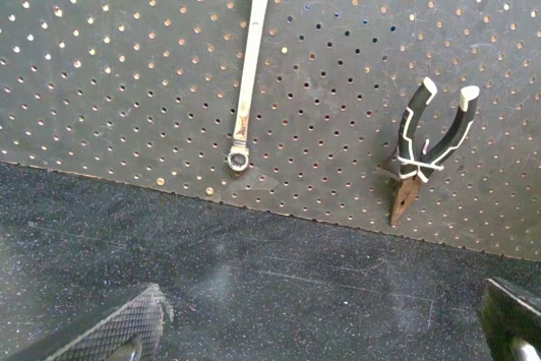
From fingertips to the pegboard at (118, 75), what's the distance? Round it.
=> approx 31 centimeters
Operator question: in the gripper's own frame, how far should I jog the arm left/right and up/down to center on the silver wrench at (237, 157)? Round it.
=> Move the gripper 9 centimeters left and 6 centimeters down.
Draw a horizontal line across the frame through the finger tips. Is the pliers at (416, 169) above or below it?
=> In the frame, the pliers at (416, 169) is above the finger tips.
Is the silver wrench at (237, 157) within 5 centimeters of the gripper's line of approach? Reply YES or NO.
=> NO.
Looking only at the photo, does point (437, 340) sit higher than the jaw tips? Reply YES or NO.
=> NO.
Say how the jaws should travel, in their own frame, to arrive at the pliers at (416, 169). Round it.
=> The TCP reaches the pliers at (416, 169) after a tool-frame translation of 8 centimeters right, 6 centimeters down and 22 centimeters forward.
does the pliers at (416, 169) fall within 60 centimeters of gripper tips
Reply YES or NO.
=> YES.
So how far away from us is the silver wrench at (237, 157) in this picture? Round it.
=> Maybe 34 centimeters.
